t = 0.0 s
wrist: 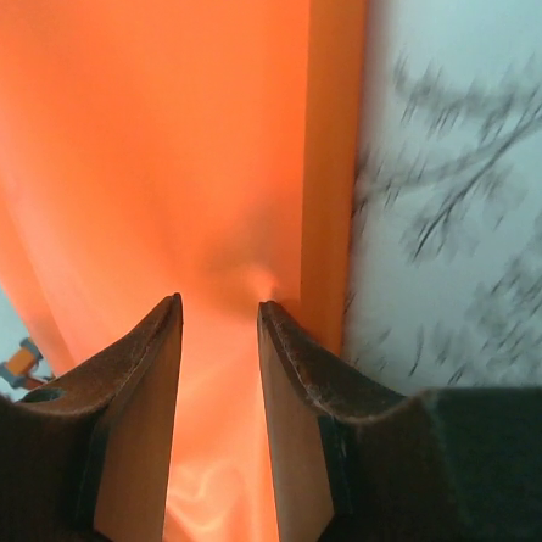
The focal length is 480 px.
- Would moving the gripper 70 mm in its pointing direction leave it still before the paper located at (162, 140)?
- No
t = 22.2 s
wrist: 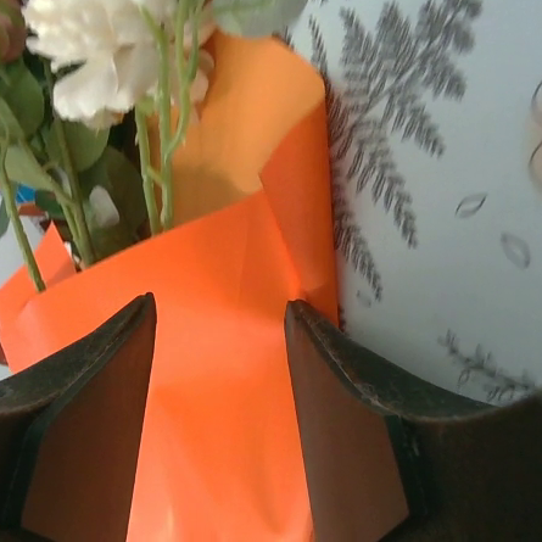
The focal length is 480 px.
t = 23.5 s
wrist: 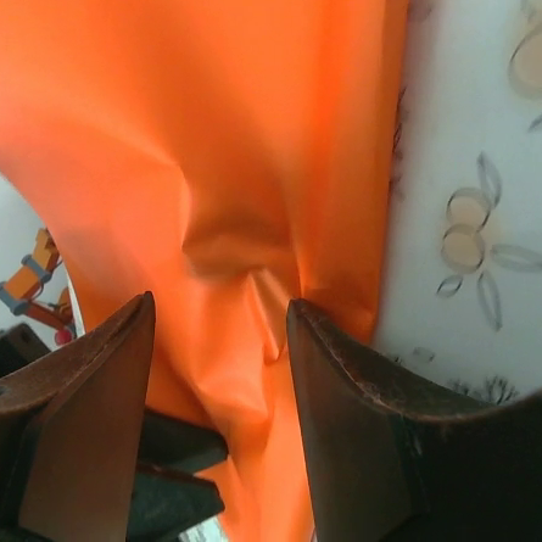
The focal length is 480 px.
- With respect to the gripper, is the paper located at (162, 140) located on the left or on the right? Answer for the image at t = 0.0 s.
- Left
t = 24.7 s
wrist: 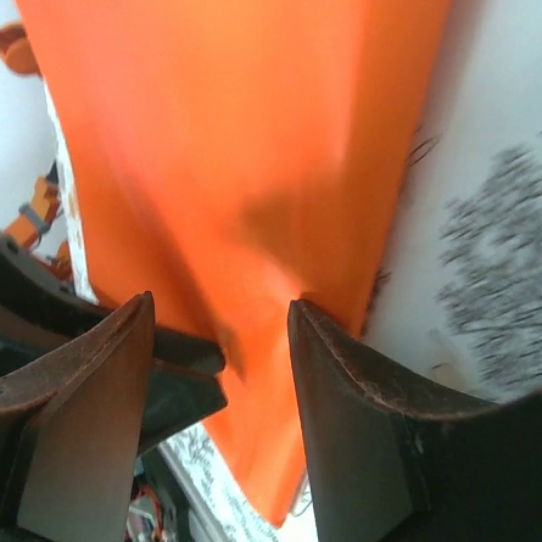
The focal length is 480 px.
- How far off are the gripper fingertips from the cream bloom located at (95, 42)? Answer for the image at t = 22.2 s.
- 104 mm
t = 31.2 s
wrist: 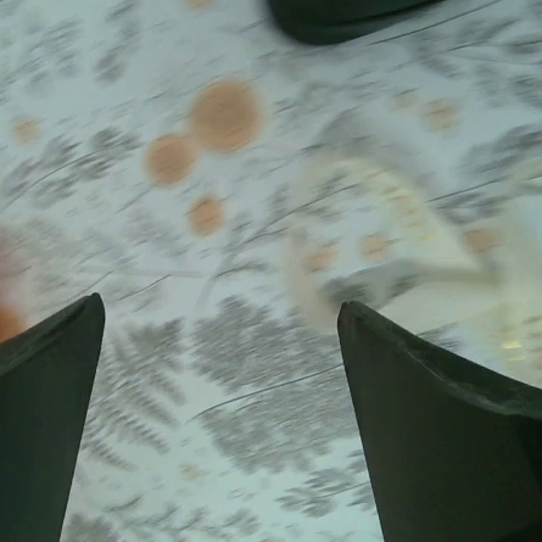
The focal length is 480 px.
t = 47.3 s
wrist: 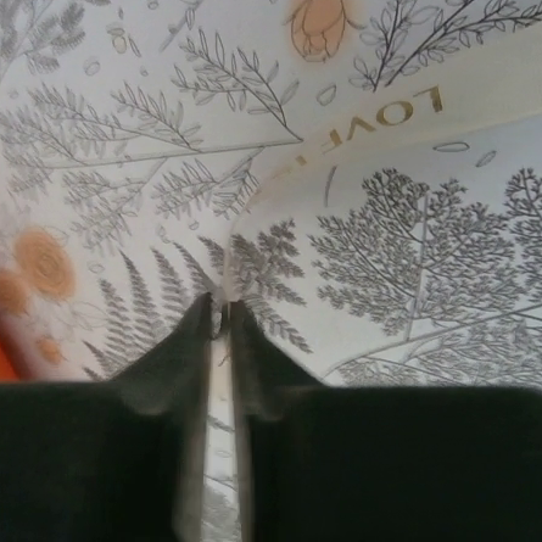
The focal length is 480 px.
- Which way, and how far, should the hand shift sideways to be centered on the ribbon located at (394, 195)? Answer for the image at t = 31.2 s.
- 85 mm to the right
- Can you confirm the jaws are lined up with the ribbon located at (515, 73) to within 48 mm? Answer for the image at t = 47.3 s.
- No
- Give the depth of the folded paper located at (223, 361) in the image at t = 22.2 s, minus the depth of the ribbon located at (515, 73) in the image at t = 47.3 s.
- 48 mm
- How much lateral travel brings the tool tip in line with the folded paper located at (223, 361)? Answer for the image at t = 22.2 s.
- 1 mm to the right
